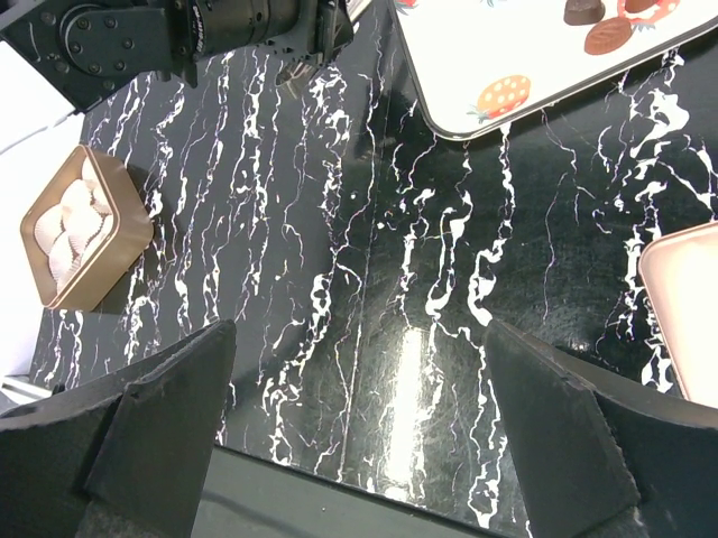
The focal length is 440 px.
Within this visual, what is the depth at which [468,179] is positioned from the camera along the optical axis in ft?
1.366

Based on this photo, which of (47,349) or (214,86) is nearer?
(214,86)

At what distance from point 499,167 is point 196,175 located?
402 millimetres

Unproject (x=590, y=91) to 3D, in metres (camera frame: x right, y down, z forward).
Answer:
(0.198, -0.159, 0.378)

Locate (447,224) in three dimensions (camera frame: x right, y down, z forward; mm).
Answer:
(79, -47, 418)

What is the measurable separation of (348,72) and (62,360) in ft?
1.966

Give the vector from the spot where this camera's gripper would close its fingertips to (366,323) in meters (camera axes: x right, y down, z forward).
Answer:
(0.004, 0.030, 0.291)

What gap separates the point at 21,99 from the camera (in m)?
0.244

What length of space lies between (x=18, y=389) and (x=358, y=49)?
2.440ft

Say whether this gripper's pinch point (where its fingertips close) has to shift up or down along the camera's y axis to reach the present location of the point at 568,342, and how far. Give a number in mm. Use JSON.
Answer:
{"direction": "down", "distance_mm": 36}

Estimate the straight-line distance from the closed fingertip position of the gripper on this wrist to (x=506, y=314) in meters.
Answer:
0.263

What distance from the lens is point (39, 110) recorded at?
0.253 metres

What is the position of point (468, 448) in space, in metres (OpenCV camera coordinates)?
(0.090, 0.150, 0.376)

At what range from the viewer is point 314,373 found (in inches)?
18.04

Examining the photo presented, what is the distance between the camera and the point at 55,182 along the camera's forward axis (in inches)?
26.66

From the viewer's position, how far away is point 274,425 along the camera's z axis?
0.471 metres

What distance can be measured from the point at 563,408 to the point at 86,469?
0.293 feet

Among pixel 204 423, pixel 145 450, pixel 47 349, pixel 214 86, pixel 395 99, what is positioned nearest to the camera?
pixel 145 450

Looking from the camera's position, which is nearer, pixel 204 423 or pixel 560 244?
pixel 204 423

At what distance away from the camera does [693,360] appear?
31.1cm

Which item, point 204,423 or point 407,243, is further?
point 407,243

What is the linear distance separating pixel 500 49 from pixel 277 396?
418 millimetres

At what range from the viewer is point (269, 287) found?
1.654 feet

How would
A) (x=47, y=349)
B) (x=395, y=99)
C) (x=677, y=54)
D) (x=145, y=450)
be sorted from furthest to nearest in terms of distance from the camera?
(x=47, y=349) > (x=395, y=99) > (x=677, y=54) > (x=145, y=450)

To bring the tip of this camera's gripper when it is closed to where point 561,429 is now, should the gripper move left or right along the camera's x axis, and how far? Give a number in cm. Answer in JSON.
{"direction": "right", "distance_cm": 4.4}

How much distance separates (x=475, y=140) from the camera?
0.419m

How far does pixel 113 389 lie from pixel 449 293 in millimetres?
344
